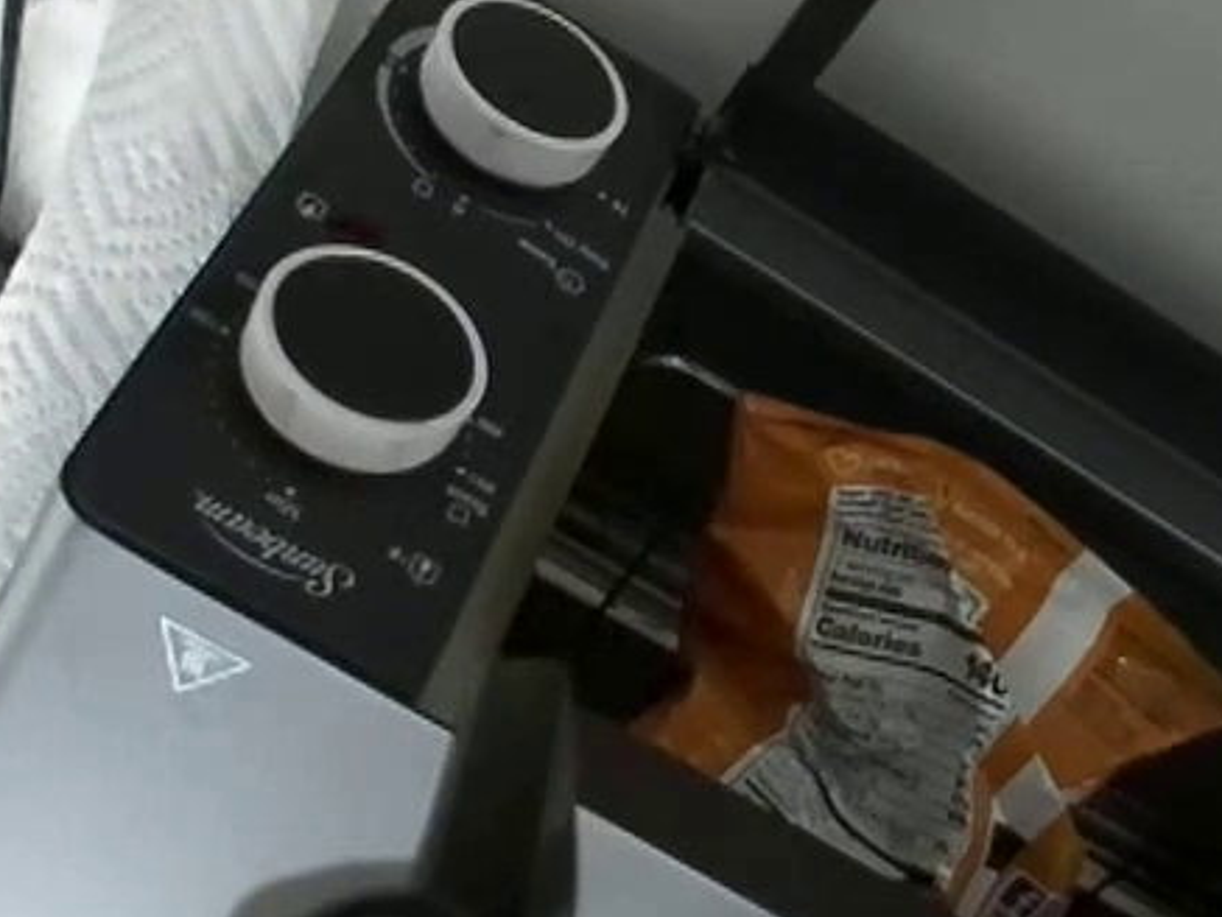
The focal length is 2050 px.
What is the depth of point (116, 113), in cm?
43.2
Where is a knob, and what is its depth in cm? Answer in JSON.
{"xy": [356, 342], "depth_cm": 35.5}
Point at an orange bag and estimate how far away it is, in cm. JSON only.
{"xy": [940, 672], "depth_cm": 41.8}
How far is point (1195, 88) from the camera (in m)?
0.427
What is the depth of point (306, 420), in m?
0.346
